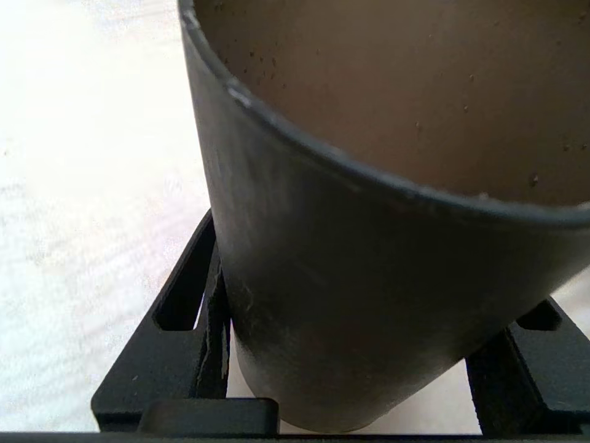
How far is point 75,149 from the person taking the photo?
0.184 m

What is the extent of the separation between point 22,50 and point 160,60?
7.6cm

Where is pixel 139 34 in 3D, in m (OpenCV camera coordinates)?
(-0.100, -0.119, 0.257)

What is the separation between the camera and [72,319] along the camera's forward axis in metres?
0.134

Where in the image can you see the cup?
(375, 246)

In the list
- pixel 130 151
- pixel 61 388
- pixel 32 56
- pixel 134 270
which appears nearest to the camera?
pixel 61 388

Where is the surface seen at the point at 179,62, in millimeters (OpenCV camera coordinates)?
(-70, -96, 241)

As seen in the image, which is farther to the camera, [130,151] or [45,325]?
[130,151]

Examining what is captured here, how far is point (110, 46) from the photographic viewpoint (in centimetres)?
24.4

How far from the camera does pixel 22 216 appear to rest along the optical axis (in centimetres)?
15.8

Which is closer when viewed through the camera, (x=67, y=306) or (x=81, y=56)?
(x=67, y=306)

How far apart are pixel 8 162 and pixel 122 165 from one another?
0.047m

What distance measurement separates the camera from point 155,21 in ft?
0.884

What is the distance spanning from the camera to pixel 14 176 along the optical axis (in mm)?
169

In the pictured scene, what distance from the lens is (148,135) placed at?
0.196 m

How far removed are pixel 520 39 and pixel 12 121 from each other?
8.35 inches

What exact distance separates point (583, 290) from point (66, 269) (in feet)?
0.681

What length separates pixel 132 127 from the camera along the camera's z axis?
0.199 meters
